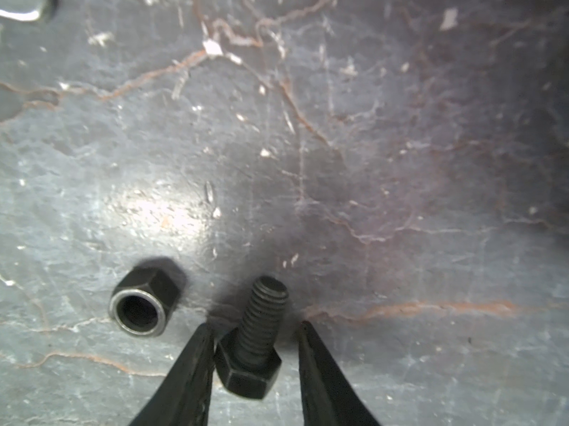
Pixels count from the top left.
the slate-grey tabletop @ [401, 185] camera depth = 8.2cm
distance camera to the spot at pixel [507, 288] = 9.7cm
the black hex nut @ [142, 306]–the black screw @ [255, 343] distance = 4.3cm
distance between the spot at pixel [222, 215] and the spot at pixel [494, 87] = 8.8cm
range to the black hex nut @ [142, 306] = 8.4cm
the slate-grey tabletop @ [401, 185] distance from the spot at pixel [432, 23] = 4.2cm
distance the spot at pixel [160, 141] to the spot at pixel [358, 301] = 8.9cm
